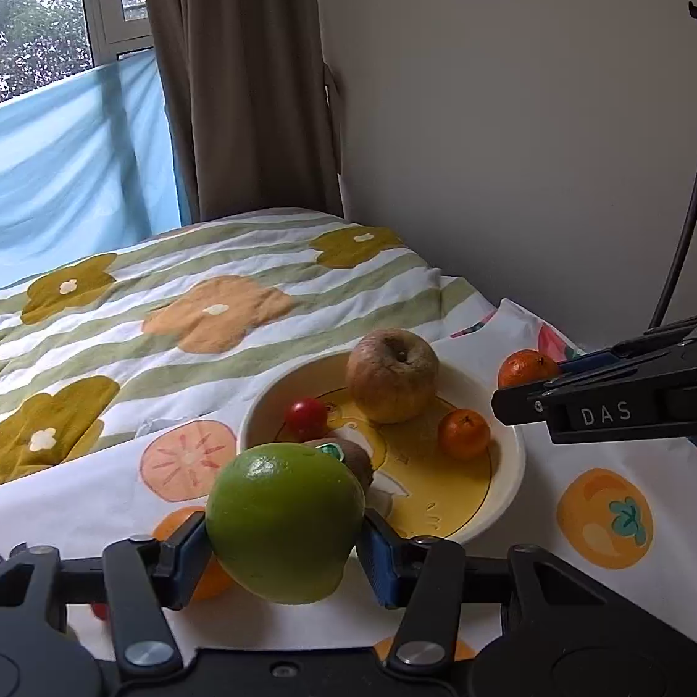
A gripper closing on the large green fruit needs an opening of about five centimetres.
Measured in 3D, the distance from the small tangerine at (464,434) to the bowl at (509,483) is five centimetres.
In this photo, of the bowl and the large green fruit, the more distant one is the bowl.
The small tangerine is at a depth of thirty centimetres.
